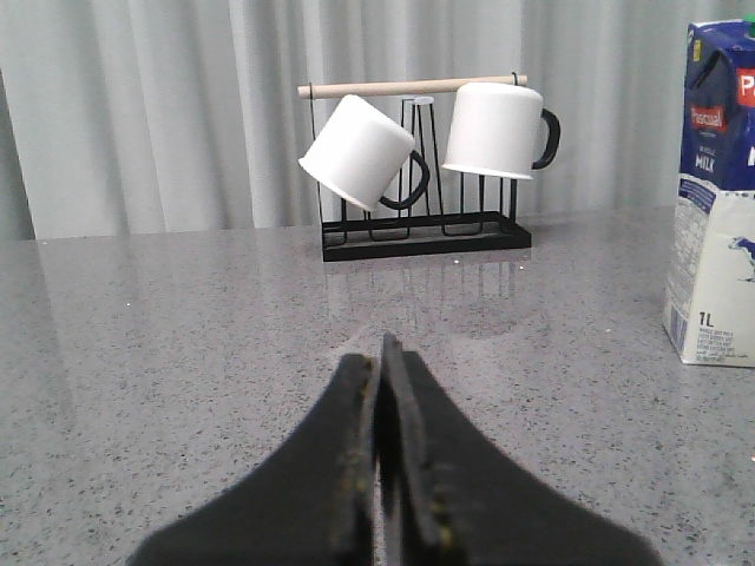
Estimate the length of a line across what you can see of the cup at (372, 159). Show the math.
Actual size ≈ 8.8 cm
Edges: (345, 199), (398, 124)
Apparent size = √((398 - 345)² + (199 - 124)²) = 92 px
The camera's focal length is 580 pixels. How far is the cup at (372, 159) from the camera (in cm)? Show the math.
Depth = focal length · actual size / apparent size = 580 · 8.8 / 92 = 55.5 cm
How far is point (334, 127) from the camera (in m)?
0.561
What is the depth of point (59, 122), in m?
0.730
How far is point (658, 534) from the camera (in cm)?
22.9
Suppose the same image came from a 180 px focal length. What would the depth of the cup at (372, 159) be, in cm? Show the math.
Depth = focal length · actual size / apparent size = 180 · 8.8 / 92 = 17.2 cm
